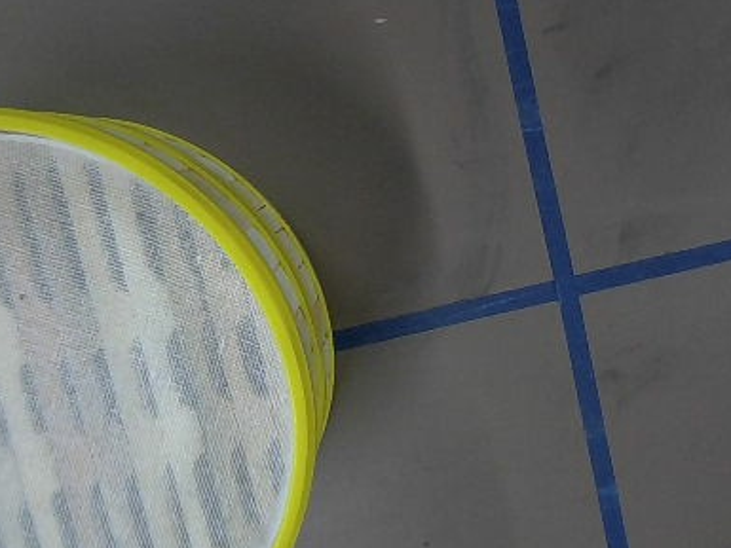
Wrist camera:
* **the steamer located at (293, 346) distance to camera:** 294 mm
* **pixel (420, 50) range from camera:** 396 mm
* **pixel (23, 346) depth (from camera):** 330 mm
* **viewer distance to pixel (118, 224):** 321 mm
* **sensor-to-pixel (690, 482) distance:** 428 mm
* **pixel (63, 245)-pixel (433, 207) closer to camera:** Pixel (63, 245)
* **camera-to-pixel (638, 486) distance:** 428 mm
